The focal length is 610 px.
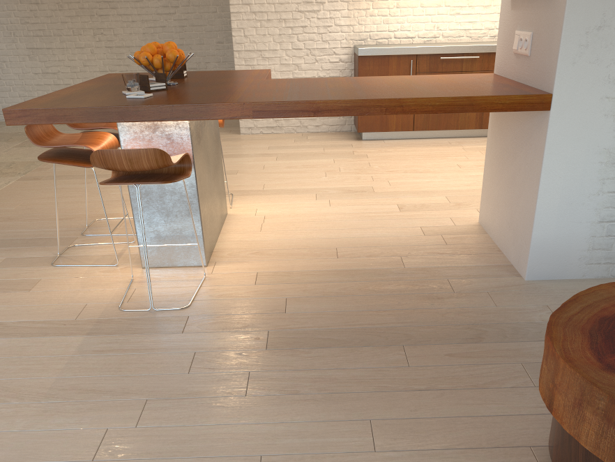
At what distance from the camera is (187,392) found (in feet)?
7.47

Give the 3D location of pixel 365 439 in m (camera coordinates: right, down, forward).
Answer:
(0.19, 0.70, 1.97)

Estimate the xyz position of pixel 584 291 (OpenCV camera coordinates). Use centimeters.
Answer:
(91, 20, 198)

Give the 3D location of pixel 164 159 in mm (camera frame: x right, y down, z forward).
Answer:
(-634, -307, 2811)

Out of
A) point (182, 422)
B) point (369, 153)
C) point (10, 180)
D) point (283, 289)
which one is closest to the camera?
point (182, 422)

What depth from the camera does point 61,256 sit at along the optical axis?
3751mm

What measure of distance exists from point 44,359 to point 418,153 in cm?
444

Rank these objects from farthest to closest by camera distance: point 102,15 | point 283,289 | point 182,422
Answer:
point 102,15 → point 283,289 → point 182,422

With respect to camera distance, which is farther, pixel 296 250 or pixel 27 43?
pixel 27 43

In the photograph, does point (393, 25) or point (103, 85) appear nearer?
point (103, 85)

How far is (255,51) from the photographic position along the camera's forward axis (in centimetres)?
717

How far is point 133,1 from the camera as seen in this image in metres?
8.49

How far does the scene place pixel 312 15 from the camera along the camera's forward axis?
7054 mm

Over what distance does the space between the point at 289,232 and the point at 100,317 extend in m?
1.47

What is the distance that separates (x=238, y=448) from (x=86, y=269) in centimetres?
196

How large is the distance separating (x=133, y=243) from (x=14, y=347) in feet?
4.40

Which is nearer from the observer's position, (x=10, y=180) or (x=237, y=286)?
(x=237, y=286)

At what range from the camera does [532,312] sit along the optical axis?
9.28 feet

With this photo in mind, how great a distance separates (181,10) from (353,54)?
267 cm

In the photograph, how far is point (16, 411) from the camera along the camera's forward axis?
220cm

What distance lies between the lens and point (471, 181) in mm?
5145

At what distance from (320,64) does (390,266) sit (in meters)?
4.30

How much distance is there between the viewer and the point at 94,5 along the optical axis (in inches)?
335
